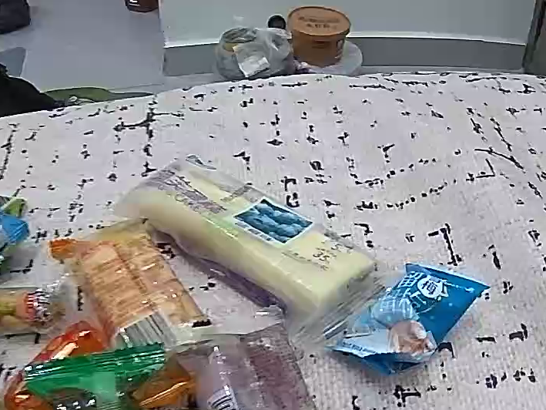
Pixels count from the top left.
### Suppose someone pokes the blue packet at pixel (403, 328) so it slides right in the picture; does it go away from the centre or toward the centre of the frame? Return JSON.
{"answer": "away from the centre"}

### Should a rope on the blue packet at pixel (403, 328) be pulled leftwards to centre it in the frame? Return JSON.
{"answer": "yes"}

